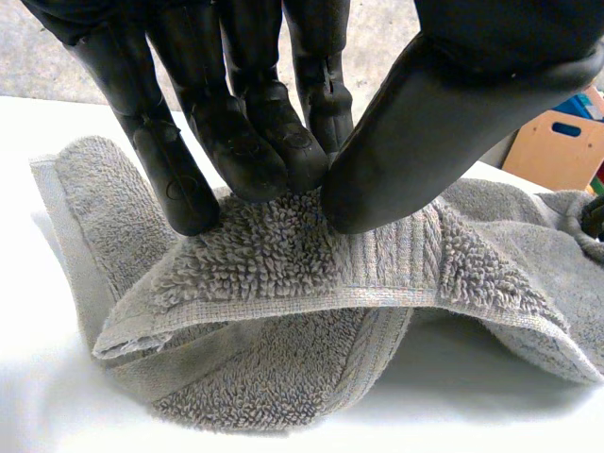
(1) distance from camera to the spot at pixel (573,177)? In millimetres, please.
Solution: Looking through the camera, the spot at pixel (573,177) is about 1194mm away.
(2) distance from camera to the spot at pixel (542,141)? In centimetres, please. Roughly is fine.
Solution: The spot at pixel (542,141) is at a depth of 125cm.
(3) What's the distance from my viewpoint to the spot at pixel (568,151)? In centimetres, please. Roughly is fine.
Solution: From the viewpoint of this photo, the spot at pixel (568,151) is 119cm away.
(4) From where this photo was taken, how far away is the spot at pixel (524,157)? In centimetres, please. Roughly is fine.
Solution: Relative to the camera, the spot at pixel (524,157) sits at a depth of 131cm.
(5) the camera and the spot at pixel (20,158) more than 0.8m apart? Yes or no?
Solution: No
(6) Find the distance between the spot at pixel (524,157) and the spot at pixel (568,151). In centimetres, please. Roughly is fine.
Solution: The distance separating the spot at pixel (524,157) and the spot at pixel (568,151) is roughly 14cm.
